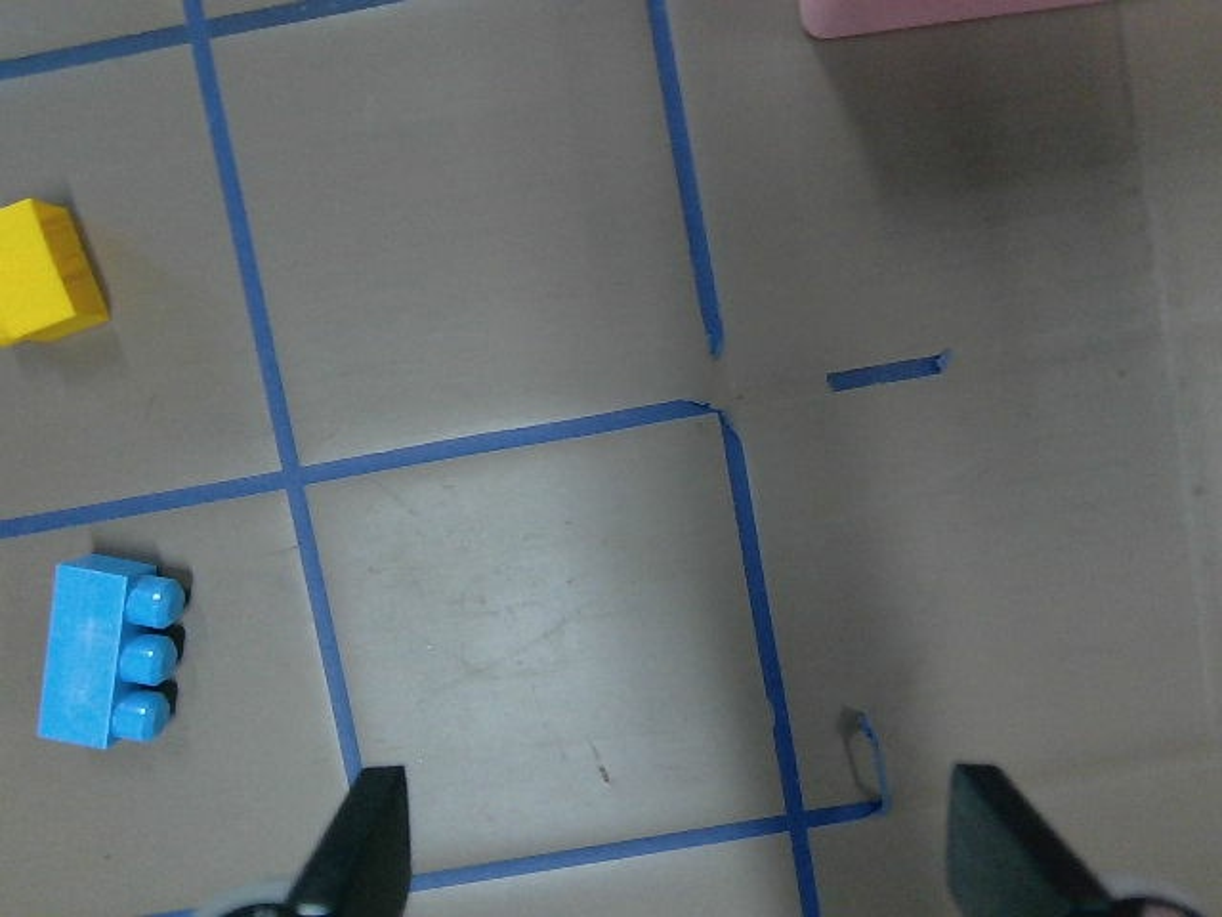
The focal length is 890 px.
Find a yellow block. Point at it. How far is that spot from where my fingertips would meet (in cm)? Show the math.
Where the fingertips would meet: at (684, 779), depth ≈ 16.0 cm
Yellow block: at (48, 287), depth ≈ 44.7 cm
Ahead = object depth - fingertip depth = 44.7 - 16.0 = 28.7 cm
Right of the fingertips ≈ -30.0 cm
Down from the fingertips ≈ -14.6 cm
Total distance = sqrt(ahead^2 + right^2 + down^2) = sqrt(28.7^2 + (-30.0)^2 + (-14.6)^2) = 44.0 cm
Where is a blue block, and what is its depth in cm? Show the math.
Position in the image: (111, 606)
Edges: (101, 748), (123, 560)
Size in the image = sqrt((123 - 101)^2 + (748 - 560)^2) = 189 px
Physical size ≈ 9.9 cm
Depth = focal length * physical size / size in the image = 890 * 9.9 / 189 = 46.6 cm
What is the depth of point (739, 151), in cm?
46.8
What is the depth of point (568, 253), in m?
0.474
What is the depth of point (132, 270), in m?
0.477
